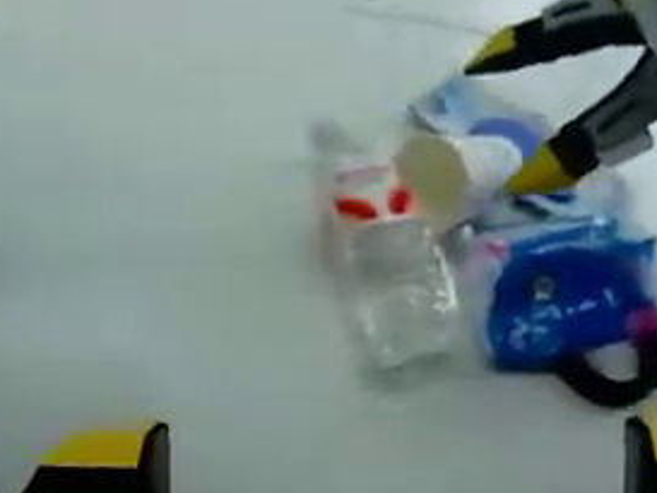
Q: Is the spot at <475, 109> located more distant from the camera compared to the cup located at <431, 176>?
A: Yes
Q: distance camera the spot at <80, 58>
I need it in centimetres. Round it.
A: Approx. 40 centimetres
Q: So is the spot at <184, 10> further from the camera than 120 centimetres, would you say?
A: No
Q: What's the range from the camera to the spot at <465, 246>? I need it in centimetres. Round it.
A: Approx. 35 centimetres
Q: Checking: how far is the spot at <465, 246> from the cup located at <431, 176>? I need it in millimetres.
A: Approx. 67 millimetres
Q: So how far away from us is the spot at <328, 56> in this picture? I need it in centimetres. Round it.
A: Approx. 47 centimetres
